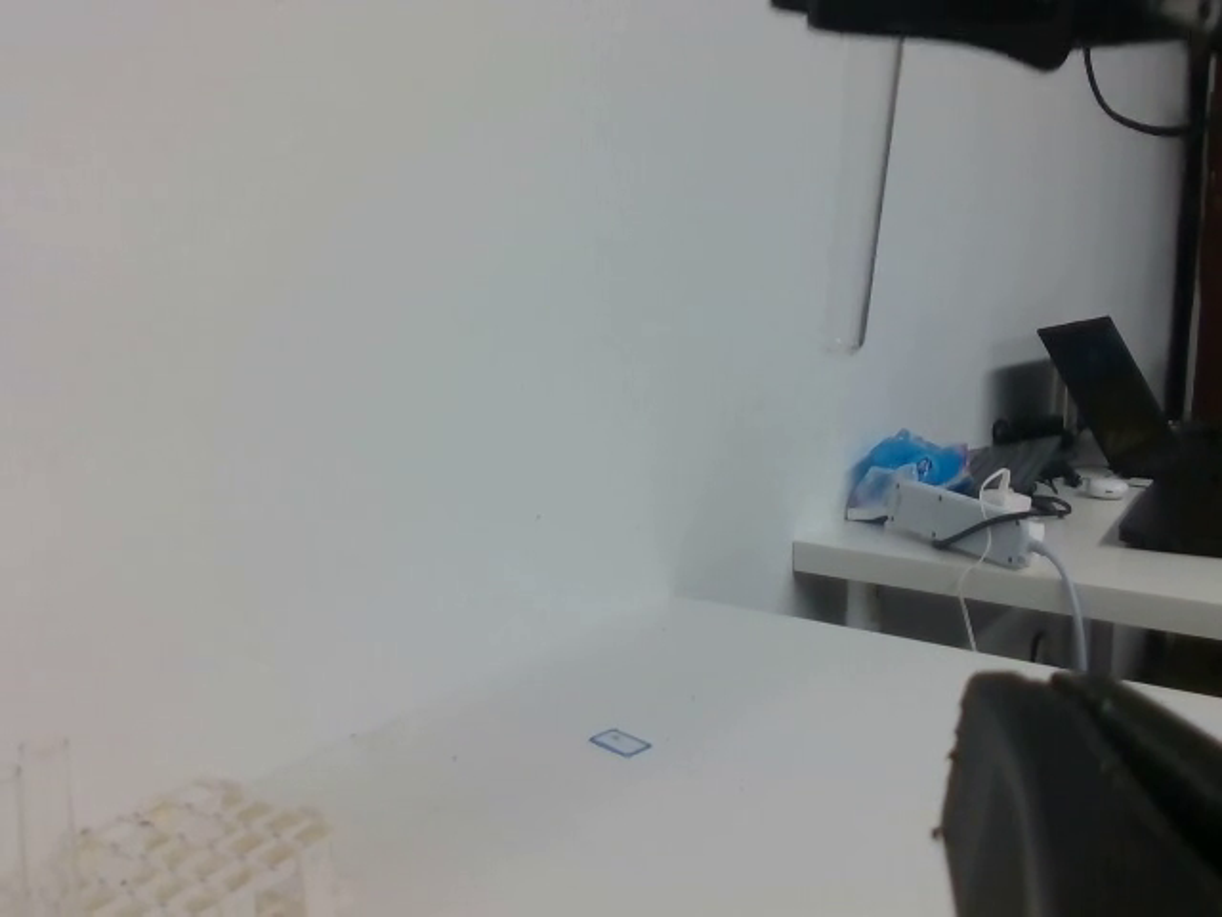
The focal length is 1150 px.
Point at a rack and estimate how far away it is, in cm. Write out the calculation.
Location: (193, 841)
Edges: (60, 848), (329, 848)
Apparent span = 329 - 60 = 269 px
Physical span ≈ 8.2 cm
Distance from the camera = focal length · physical span / apparent span = 1150 · 8.2 / 269 = 35.1 cm
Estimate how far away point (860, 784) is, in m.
0.55
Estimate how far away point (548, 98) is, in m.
0.59
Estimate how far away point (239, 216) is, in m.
0.48
